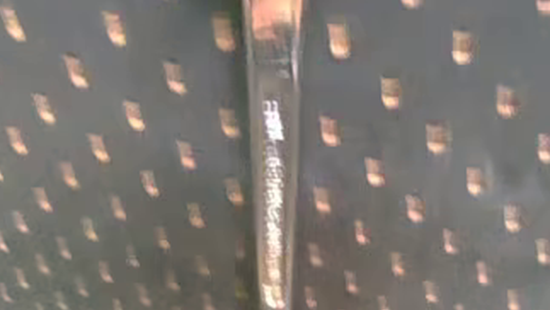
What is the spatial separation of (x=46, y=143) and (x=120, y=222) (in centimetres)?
3.6

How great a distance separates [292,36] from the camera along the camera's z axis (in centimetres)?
12.4

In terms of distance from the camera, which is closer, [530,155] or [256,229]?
[530,155]

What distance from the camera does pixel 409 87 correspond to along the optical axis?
13.1 cm

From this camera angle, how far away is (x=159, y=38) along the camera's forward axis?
0.129 m

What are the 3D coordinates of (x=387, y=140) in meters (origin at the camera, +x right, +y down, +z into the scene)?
(0.028, -0.003, 0.142)

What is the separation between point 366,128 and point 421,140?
0.014 meters

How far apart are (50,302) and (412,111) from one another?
0.170 m

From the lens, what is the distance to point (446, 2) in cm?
11.6

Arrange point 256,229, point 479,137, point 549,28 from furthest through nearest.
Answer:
point 256,229
point 479,137
point 549,28

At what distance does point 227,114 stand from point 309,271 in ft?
0.223

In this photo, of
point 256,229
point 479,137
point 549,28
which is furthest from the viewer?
point 256,229

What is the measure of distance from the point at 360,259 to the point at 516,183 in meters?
0.052

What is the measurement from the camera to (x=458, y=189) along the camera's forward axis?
0.494 ft

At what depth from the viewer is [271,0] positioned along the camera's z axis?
0.385 ft

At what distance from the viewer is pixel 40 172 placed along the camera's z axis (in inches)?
6.54

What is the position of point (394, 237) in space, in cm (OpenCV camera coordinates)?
(3.5, 2.5, 16.7)

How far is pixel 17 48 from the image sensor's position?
0.444 ft

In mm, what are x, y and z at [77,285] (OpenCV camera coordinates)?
(-78, 51, 209)

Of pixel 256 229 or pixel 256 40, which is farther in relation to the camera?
pixel 256 229

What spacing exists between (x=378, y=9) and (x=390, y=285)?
0.321 feet

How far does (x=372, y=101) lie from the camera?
0.134 meters

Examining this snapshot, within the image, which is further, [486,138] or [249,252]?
[249,252]
